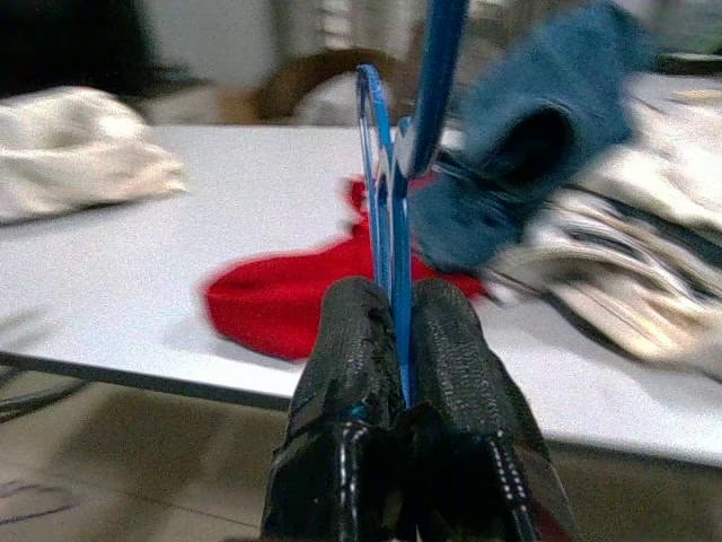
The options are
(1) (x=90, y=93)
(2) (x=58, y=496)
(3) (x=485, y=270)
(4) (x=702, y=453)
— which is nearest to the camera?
(4) (x=702, y=453)

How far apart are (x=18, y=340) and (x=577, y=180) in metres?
0.443

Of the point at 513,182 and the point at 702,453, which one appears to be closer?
the point at 702,453

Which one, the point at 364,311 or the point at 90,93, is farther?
the point at 90,93

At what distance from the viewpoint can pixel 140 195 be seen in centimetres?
57.5

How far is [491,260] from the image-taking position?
13.41 inches

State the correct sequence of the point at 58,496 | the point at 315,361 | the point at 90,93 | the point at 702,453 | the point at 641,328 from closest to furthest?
the point at 315,361 → the point at 702,453 → the point at 641,328 → the point at 90,93 → the point at 58,496

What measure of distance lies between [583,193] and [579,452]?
20.1 centimetres

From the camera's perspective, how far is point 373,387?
0.201 ft

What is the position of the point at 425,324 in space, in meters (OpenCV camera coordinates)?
(0.011, 0.009, 0.074)

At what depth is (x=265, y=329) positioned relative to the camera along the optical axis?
0.307 meters

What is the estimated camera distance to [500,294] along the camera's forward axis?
0.347m

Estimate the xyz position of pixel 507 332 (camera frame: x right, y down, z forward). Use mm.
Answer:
(102, 45, 318)

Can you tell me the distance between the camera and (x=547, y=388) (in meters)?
0.274

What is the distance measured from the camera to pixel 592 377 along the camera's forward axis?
10.98 inches

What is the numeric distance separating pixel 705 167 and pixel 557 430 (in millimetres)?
267

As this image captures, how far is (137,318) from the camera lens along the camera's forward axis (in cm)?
35.9

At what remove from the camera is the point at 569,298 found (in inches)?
12.40

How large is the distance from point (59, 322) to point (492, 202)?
353 mm

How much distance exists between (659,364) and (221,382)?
27.8 cm

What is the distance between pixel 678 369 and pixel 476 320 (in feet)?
0.903

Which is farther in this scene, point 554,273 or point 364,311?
point 554,273

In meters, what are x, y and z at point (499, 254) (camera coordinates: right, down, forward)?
(0.104, -0.009, 0.342)
